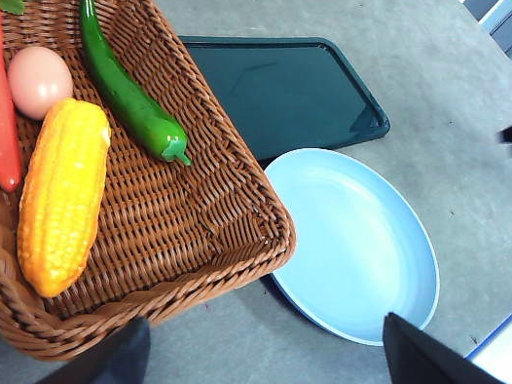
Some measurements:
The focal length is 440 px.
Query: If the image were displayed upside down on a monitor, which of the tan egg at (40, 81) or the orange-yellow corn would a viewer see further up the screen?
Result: the orange-yellow corn
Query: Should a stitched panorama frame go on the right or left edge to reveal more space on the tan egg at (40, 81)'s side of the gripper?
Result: left
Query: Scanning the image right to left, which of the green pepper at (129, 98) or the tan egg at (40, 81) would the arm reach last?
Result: the tan egg
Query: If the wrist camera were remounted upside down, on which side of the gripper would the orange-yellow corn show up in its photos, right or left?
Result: right
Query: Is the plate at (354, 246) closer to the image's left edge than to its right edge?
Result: no
